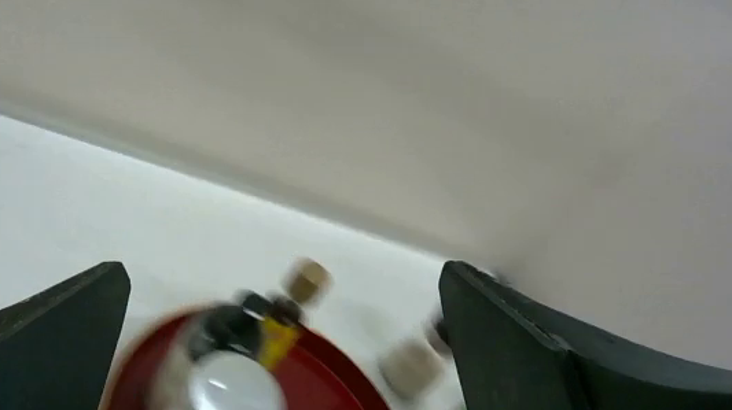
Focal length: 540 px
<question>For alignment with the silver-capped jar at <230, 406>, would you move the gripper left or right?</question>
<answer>left</answer>
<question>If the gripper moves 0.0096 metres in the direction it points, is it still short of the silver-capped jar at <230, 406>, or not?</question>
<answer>yep</answer>
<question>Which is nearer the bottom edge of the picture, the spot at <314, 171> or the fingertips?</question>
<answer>the fingertips</answer>
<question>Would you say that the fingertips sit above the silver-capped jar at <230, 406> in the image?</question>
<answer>yep</answer>
